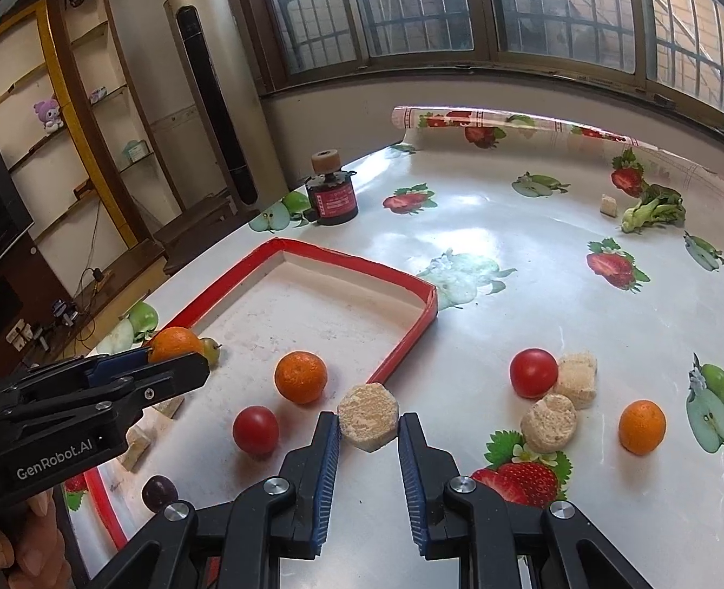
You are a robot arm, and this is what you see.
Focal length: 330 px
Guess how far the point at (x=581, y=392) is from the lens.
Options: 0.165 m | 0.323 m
0.165 m
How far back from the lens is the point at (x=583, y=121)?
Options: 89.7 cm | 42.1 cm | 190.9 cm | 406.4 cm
89.7 cm
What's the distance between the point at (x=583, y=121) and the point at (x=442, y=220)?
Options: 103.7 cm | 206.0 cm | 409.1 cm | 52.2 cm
103.7 cm
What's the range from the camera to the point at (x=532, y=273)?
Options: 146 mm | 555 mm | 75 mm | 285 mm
285 mm
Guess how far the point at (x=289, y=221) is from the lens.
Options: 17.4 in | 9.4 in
17.4 in
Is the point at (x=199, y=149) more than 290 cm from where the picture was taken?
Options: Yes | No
No
